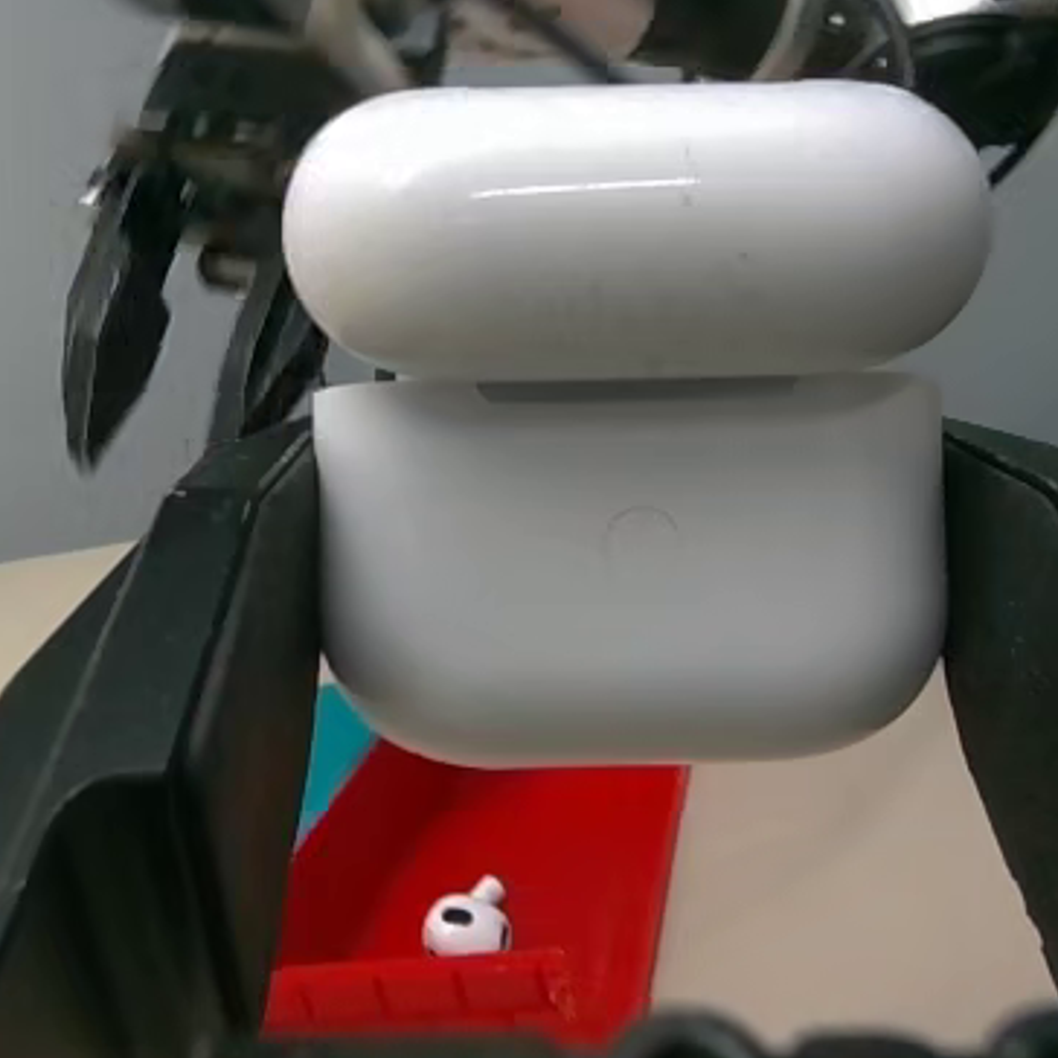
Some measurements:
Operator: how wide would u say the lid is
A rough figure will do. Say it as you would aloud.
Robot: Two centimetres
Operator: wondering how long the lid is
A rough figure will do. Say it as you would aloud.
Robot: Five centimetres
